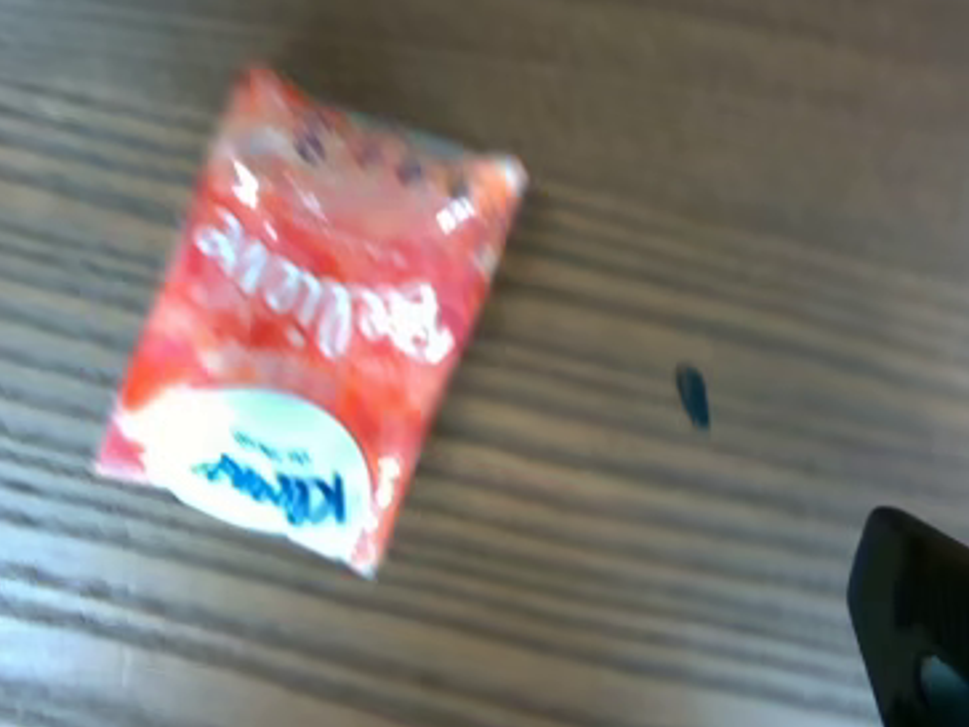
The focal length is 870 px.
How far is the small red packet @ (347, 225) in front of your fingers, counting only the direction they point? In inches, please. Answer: 2.1 in
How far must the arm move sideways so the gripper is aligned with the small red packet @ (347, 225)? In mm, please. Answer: Left: 11 mm
